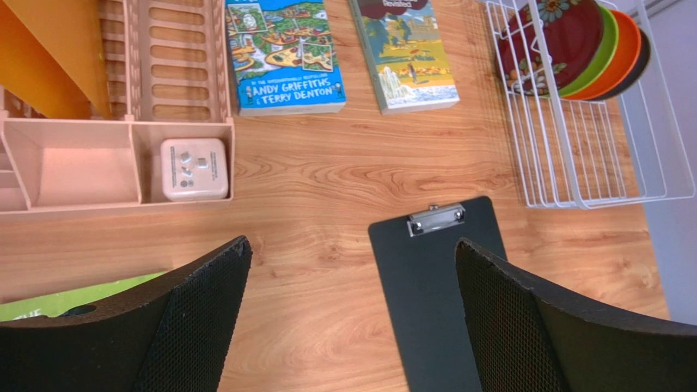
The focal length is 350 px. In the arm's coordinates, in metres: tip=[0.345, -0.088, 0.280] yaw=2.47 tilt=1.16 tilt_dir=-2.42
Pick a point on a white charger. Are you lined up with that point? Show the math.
White charger: pixel (192, 157)
Where the gripper would land if lowered straight down: (258, 270)
Offset right in the picture ≈ -0.078 m
Offset up in the picture ≈ 0.098 m
Picture right, in the arm's axes = (cos(yaw), sin(yaw)) = (cos(2.47), sin(2.47)) = (-0.783, 0.622)
Picture up, in the arm's axes = (-sin(yaw), cos(yaw)) = (-0.622, -0.783)
Move = offset right · picture right + offset up · picture up = -0.078 · (-0.783, 0.622) + 0.098 · (-0.622, -0.783) = (0.000, -0.125) m
Target = tip + move = (0.345, -0.088) + (0.000, -0.125) = (0.345, -0.213) m
Distance to move = √(0.000² + (-0.125)²) = 0.125 m
Lined up (within 0.02 m)? 0.125 ≥ 0.02, so no
